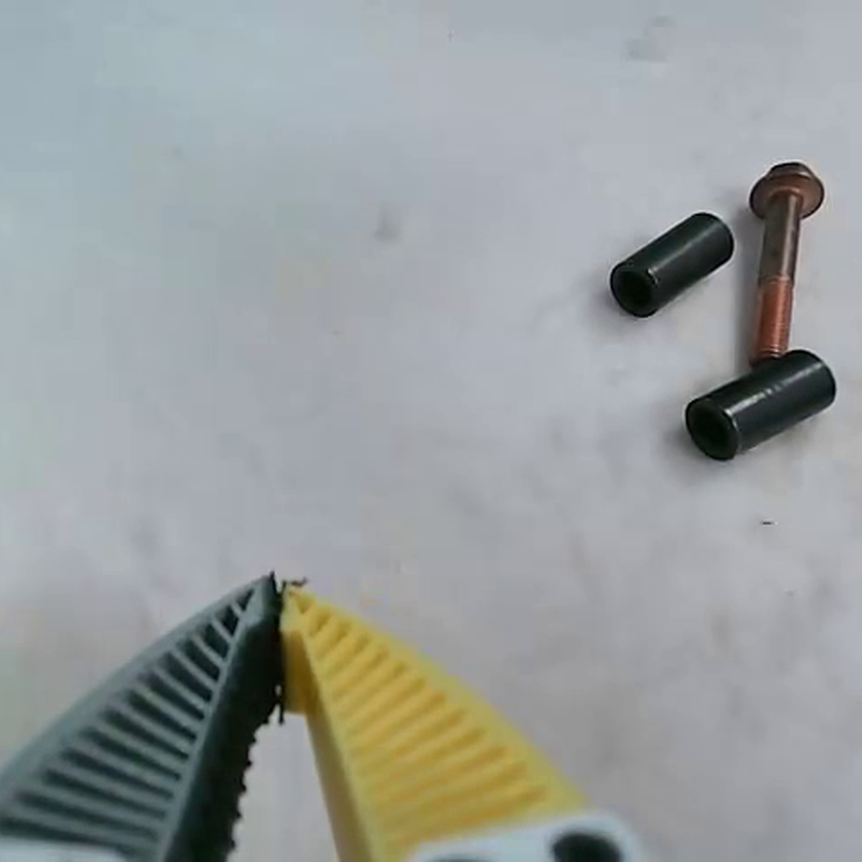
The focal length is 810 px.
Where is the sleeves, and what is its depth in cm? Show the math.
Pixel: (672, 264)
Edge pixels: (616, 302), (728, 227)
Span in pixels = √((728 - 616)² + (302 - 227)²) = 135 px
Actual span ≈ 3.7 cm
Depth = focal length × actual span / span in pixels = 810 × 3.7 / 135 = 22.2 cm
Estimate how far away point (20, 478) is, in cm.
21.4
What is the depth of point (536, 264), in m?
0.248
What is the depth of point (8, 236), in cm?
26.3
